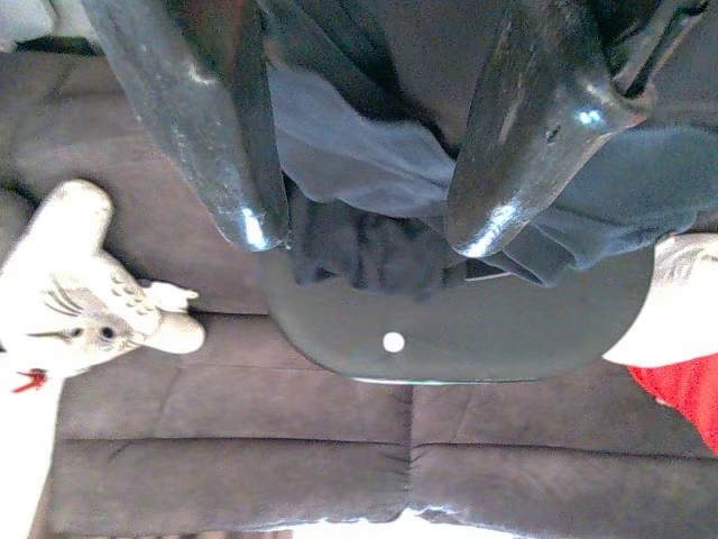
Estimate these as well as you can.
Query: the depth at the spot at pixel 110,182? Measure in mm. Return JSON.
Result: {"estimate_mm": 713}
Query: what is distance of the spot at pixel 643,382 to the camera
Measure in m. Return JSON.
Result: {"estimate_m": 0.976}
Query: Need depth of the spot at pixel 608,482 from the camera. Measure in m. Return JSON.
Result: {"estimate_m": 1.017}
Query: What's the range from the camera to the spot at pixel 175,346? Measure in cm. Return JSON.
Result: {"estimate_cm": 101.7}
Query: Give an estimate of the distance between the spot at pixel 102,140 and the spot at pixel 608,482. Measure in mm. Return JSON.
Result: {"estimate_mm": 1231}
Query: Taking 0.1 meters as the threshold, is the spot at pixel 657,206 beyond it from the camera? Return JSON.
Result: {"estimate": true}
